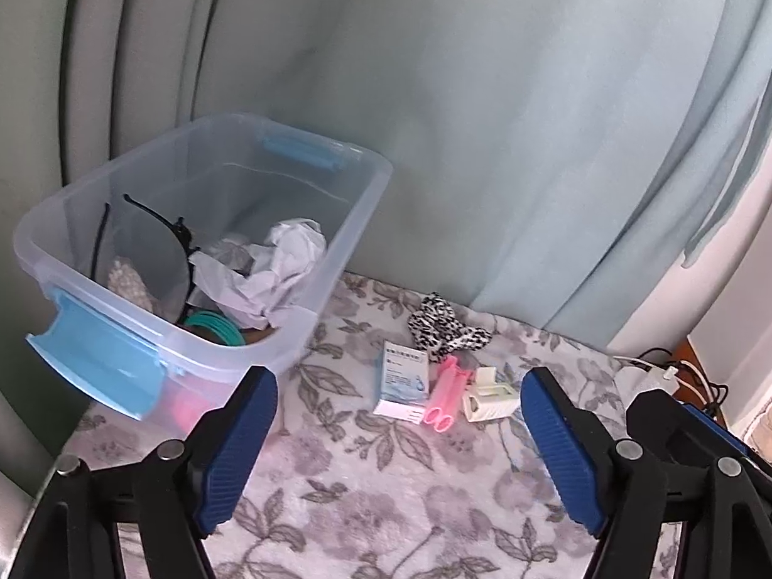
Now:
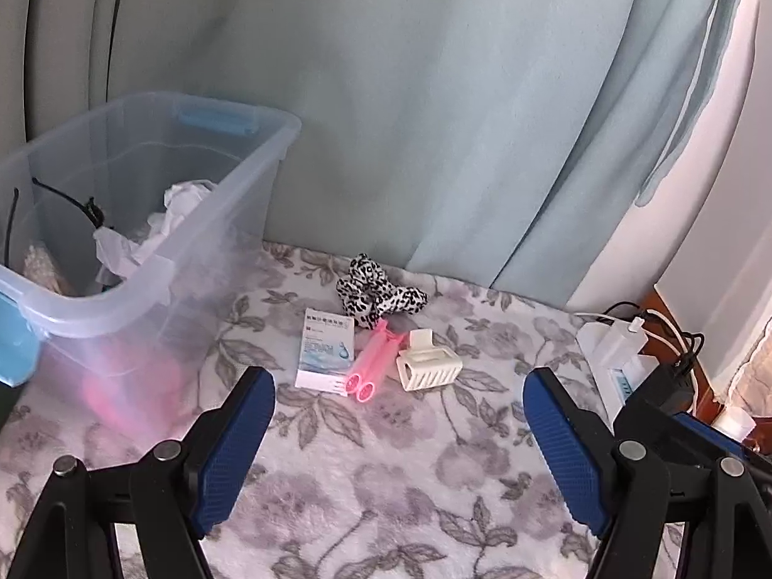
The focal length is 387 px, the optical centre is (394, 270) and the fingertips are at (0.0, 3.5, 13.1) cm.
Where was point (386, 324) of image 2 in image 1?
[456, 360]
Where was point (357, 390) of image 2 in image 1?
[436, 422]
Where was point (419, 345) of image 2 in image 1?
[484, 381]
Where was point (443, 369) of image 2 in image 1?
[503, 404]
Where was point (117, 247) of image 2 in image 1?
[219, 275]
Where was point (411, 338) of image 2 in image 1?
[477, 375]
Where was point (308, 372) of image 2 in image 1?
[389, 402]
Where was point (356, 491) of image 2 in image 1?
[427, 509]
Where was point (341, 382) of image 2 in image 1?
[418, 412]
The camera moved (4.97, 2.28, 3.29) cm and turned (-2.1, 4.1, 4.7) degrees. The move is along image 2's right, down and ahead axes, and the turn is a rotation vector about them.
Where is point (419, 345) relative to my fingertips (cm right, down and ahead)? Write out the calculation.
Same point in image 1: (484, 381)
Lens distortion: too large to triangulate
Estimated depth: about 35.6 cm
Right of the camera = (x - centre x) * depth / focal length = (419 - 394) * 35.6 / 387 = 2.3 cm
Down from the camera = (y - centre y) * depth / focal length = (345 - 270) * 35.6 / 387 = 6.9 cm
From the fingertips = (right, down, depth) - fingertips = (2.3, 6.9, 35.6) - (0.0, 3.5, 13.1) = (2.3, 3.4, 22.5) cm
Between the fingers? no
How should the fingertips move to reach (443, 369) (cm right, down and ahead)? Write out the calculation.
Same point in image 1: (503, 404)
Lens distortion: too large to triangulate
Estimated depth: about 33.3 cm
Right of the camera: about 4.3 cm
Down from the camera: about 8.8 cm
From the fingertips = (right, down, depth) - fingertips = (4.3, 8.8, 33.3) - (0.0, 3.5, 13.1) = (4.3, 5.3, 20.2) cm
Between the fingers? no
